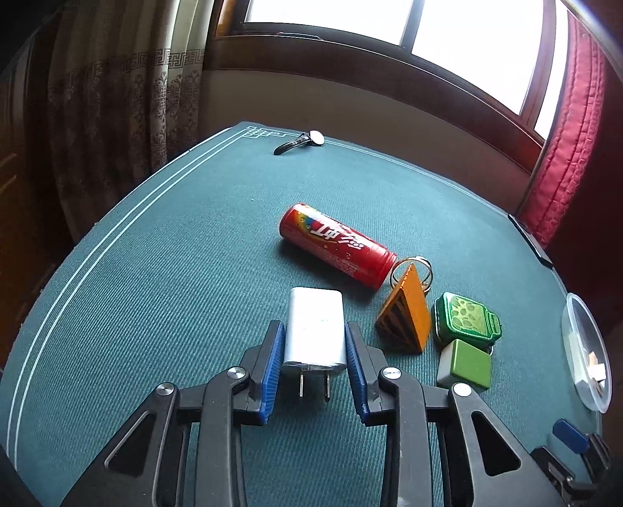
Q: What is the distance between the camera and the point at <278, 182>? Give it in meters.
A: Looks like 0.267 meters.
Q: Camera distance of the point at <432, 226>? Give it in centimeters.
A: It's about 27.0 centimeters away.
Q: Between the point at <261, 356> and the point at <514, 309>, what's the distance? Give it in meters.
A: Close to 0.278 meters.
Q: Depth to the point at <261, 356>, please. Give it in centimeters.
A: The depth is 8.8 centimeters.
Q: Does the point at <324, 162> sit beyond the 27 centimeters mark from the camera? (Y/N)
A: Y
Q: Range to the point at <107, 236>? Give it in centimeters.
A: Its depth is about 16.0 centimeters.
